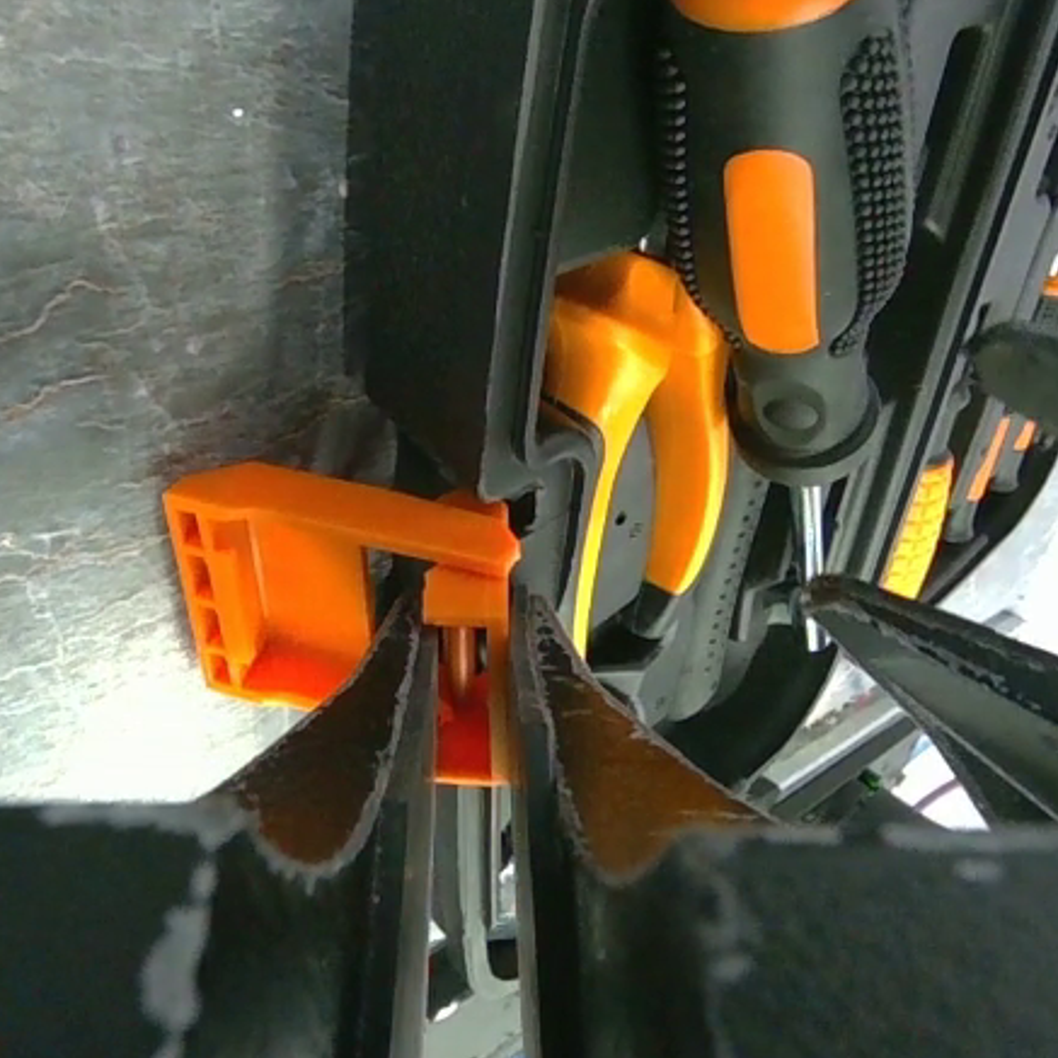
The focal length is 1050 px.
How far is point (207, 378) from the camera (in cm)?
13.5
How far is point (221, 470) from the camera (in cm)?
14.1
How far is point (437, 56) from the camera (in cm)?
11.7
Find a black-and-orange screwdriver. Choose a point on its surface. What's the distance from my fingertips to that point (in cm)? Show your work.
Where the fingertips would meet: pixel (475, 618), depth ~ 14.9 cm
Black-and-orange screwdriver: pixel (790, 144), depth ~ 11.5 cm
Forward = object depth - fingertip depth = 11.5 - 14.9 = -3.4 cm
Right of the fingertips ~ 3.5 cm
Down from the fingertips ~ -5.6 cm
Total distance = sqrt(forward**2 + right**2 + down**2) = sqrt((-3.4)**2 + 3.5**2 + (-5.6)**2) = 7.4 cm
